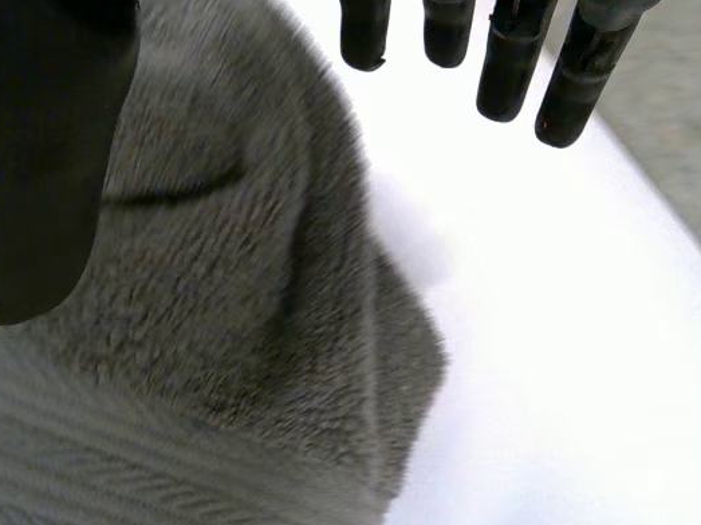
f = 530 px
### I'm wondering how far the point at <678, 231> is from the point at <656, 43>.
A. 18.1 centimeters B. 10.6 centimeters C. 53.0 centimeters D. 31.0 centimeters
A.

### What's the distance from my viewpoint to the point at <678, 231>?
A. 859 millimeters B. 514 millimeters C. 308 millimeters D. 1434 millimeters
B.

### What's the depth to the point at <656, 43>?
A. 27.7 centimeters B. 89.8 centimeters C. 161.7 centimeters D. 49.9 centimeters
D.

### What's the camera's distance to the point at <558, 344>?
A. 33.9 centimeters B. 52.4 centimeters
A.

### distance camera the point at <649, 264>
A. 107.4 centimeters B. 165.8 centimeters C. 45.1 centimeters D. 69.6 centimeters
C.

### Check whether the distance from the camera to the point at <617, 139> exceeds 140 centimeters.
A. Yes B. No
B.

